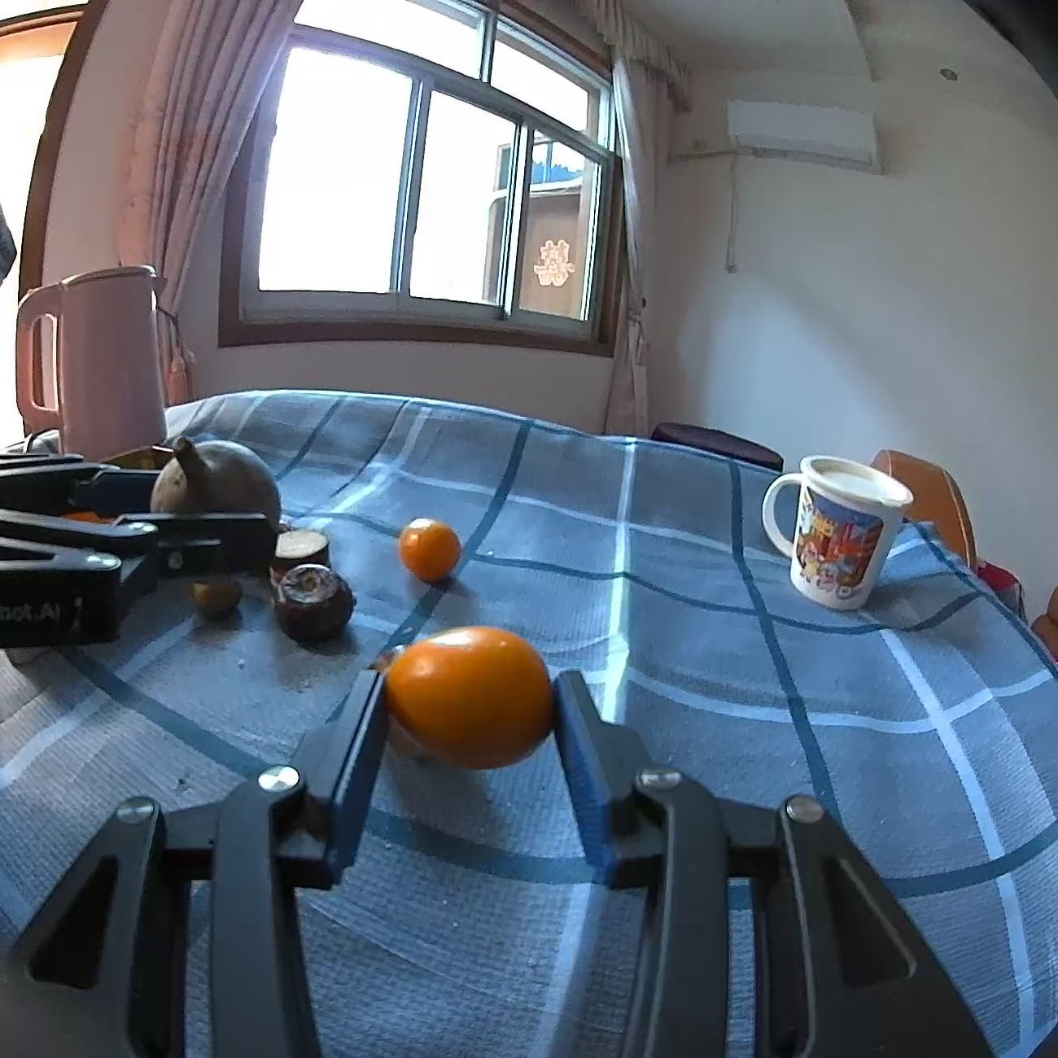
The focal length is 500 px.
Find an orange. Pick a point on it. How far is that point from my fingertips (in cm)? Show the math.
Where the fingertips would meet: pixel (470, 694), depth ~ 12.9 cm
Orange: pixel (469, 696), depth ~ 10.3 cm
Forward = object depth - fingertip depth = 10.3 - 12.9 = -2.6 cm
Right of the fingertips ~ 0.0 cm
Down from the fingertips ~ -0.7 cm
Distance = sqrt(forward**2 + right**2 + down**2) = sqrt((-2.6)**2 + 0.0**2 + (-0.7)**2) = 2.7 cm
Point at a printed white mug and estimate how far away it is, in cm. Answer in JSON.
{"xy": [849, 504], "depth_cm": 26.5}
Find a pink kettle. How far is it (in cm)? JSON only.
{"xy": [103, 369], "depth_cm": 40.1}
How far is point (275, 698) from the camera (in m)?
0.190
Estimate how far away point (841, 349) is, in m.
1.664
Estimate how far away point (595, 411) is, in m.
2.365
